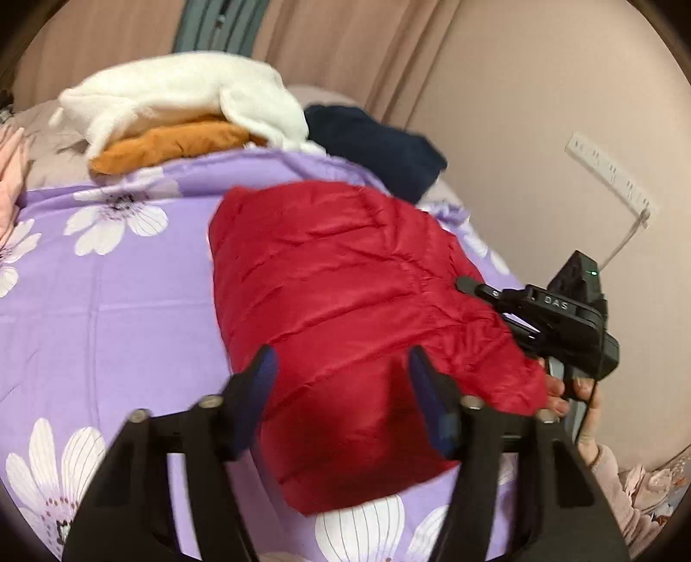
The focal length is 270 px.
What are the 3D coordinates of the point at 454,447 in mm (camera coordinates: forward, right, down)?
(63, 31, 46)

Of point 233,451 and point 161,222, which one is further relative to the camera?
point 161,222

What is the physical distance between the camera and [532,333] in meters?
0.176

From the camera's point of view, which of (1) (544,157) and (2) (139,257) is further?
(1) (544,157)

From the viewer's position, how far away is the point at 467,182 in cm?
104.7

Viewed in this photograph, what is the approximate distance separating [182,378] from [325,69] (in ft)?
4.055

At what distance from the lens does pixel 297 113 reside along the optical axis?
1.411 feet

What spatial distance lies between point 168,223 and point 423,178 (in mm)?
458

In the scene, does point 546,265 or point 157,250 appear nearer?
point 157,250

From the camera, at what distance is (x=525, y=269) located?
34.51 inches

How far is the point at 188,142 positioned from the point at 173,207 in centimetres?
10.4

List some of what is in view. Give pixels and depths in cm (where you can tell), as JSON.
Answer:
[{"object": "navy garment", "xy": [376, 147], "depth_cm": 46.8}, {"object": "white garment", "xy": [182, 95], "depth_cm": 27.1}, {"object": "purple flowered bed sheet", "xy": [130, 303], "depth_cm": 23.0}, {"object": "power strip", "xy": [609, 173]}]

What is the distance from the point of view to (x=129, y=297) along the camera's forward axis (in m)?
0.233

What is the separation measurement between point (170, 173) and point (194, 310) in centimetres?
22.2

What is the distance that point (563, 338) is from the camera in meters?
0.152

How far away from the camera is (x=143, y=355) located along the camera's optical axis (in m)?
0.207

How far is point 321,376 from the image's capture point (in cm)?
10.8

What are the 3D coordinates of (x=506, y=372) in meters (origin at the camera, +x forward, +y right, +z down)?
(0.120, 0.086, 0.045)
